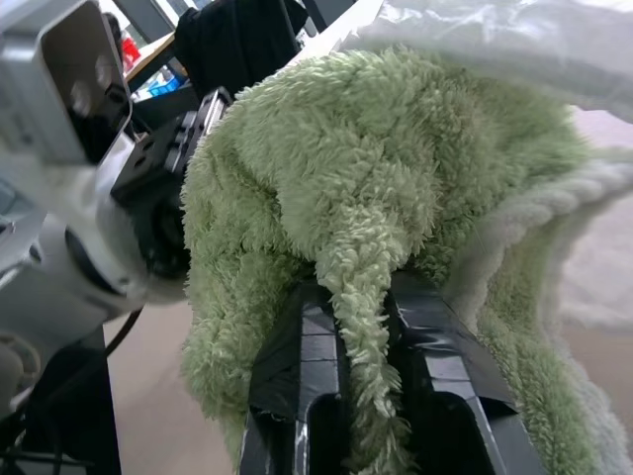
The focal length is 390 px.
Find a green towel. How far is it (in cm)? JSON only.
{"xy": [361, 165], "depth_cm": 7.5}
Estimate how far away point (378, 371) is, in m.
0.060
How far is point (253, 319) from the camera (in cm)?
8.3
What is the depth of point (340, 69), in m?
0.078
